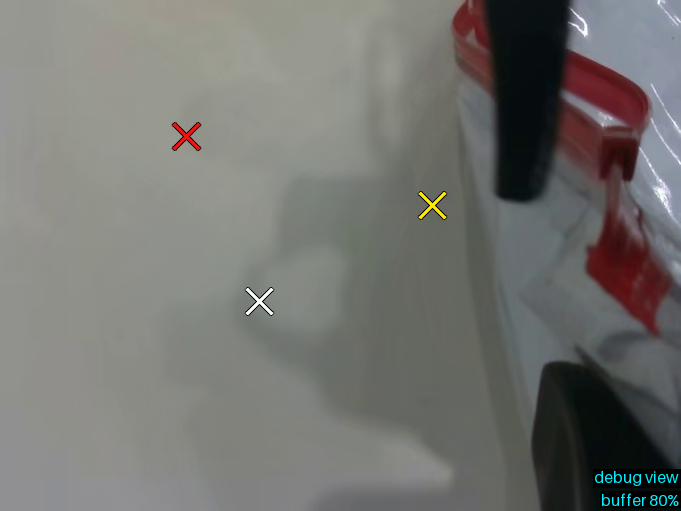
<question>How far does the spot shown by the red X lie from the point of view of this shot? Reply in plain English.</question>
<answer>I'd say 0.275 m.</answer>
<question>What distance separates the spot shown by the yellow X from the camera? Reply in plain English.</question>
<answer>I'd estimate 0.257 m.</answer>
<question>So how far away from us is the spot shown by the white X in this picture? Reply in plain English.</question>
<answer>The spot shown by the white X sits about 0.247 m away.</answer>
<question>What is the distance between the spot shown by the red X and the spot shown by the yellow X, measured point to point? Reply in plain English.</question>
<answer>~0.107 m</answer>
